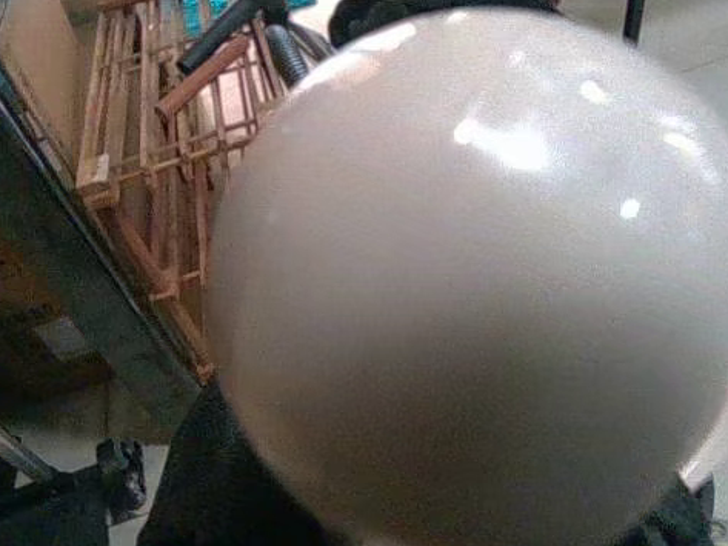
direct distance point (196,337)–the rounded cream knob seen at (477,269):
87.3 cm.
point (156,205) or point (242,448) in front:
Point (242,448).
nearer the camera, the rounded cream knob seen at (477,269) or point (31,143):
The rounded cream knob seen at (477,269).
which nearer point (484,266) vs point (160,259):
Point (484,266).
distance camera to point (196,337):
88.2 cm.
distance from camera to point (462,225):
4.9 cm.
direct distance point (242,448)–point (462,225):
3.4 cm.
